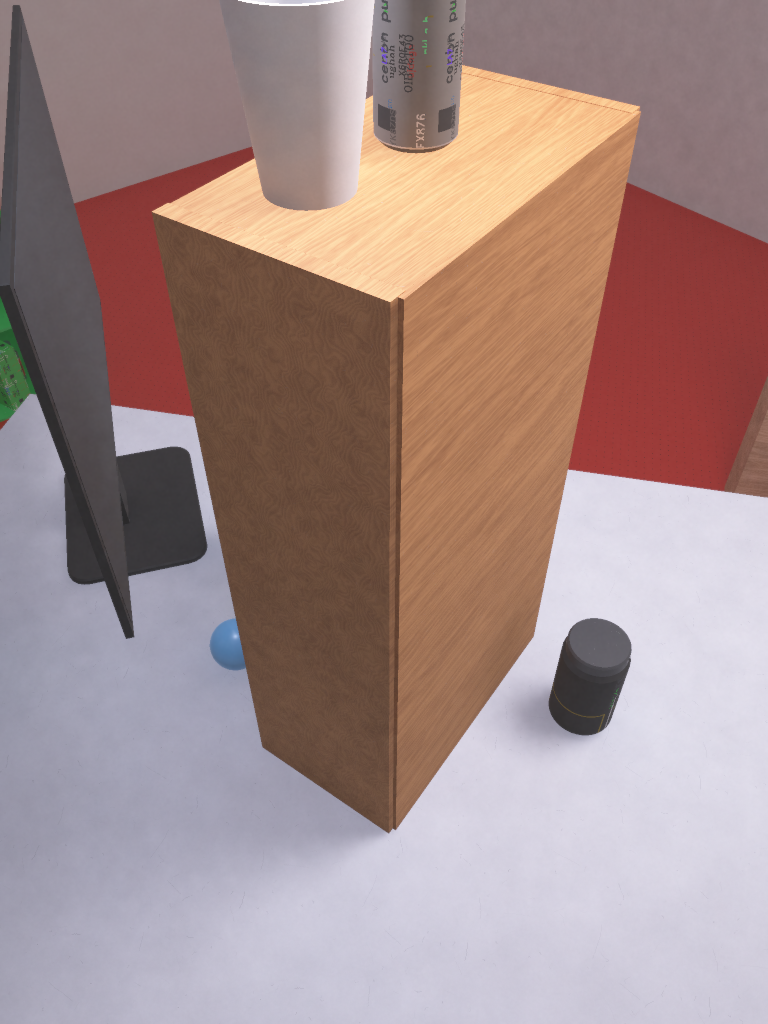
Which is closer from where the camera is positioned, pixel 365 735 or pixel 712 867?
pixel 365 735

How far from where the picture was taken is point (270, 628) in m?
0.706

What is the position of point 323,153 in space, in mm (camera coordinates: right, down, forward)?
(-32, -188, 450)

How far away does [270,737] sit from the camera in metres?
0.860

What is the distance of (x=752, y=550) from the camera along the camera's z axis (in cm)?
108.0

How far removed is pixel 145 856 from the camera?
0.812 metres

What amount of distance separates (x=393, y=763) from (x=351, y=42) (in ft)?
1.801

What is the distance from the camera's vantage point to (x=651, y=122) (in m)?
3.522

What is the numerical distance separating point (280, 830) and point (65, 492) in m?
0.560

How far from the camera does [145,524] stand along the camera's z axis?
3.612ft

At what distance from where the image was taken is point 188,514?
1113 mm

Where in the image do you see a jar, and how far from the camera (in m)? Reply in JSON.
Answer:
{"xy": [590, 676], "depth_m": 0.825}

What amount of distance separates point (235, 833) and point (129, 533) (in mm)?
425

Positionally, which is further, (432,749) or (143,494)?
(143,494)

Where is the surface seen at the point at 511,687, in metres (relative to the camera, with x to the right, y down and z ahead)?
(0.140, 0.192, 0.941)

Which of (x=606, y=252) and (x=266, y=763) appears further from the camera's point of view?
(x=266, y=763)

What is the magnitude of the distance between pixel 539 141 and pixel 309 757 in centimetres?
57.7

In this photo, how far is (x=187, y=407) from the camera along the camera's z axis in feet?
8.748
